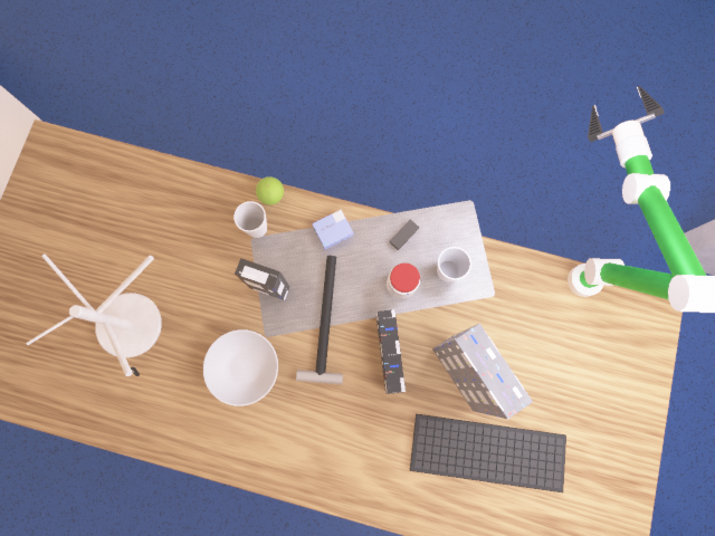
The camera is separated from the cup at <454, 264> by 4.5 ft.
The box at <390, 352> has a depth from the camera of 4.1 ft.
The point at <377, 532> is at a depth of 6.2 ft.
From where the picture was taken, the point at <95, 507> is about 6.2 ft away.
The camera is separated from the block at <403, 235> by 4.5 ft.
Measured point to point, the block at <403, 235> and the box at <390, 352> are 1.0 ft apart.
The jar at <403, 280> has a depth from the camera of 4.2 ft.
